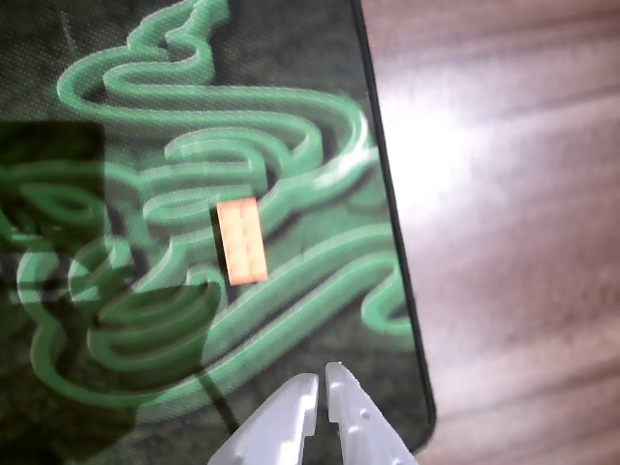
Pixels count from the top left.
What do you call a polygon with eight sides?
A polygon with eight sides is called an octagon.
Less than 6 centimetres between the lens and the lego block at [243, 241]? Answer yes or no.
No.
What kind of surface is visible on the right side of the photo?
Brown wood-grain surface
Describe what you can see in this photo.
A small orange brick with studs lies on a dark mat printed with a winding green snake design. The mat sits on a brown wood-grain surface with a bright patch of glare on it. Pale gripper fingers reach in from the bottom edge, and a shadow falls across the left side of the mat.
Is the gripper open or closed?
The gripper looks nearly closed, with only a narrow gap between its fingertips.
